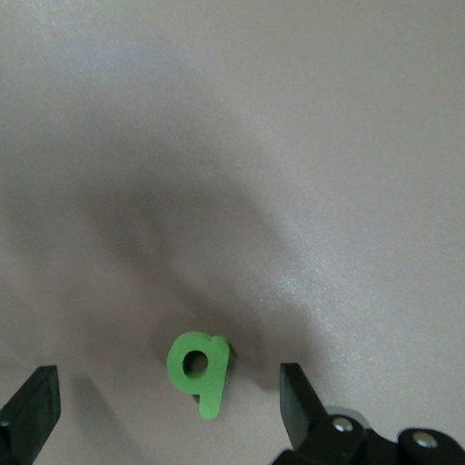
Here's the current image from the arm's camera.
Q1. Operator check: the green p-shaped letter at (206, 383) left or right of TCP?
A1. right

